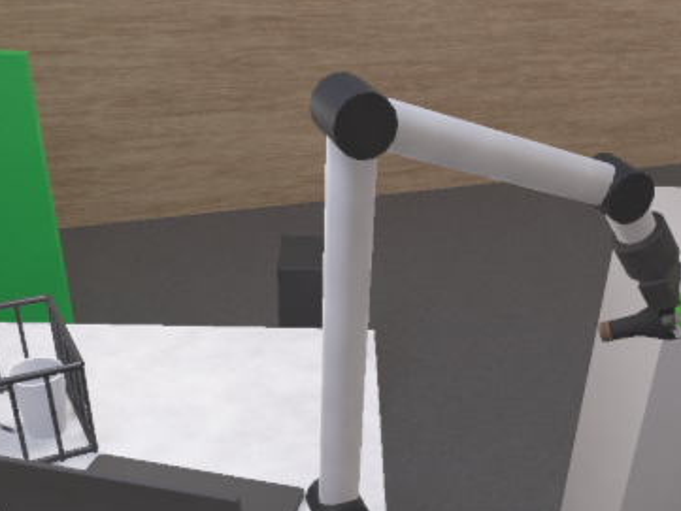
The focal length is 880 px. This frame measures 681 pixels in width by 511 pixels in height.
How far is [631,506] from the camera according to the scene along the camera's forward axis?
5.563ft

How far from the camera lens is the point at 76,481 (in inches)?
40.19

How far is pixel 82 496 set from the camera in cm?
103.7

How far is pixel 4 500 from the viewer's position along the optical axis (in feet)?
3.553

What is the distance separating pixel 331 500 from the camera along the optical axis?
1.063 m

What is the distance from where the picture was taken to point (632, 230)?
1060mm
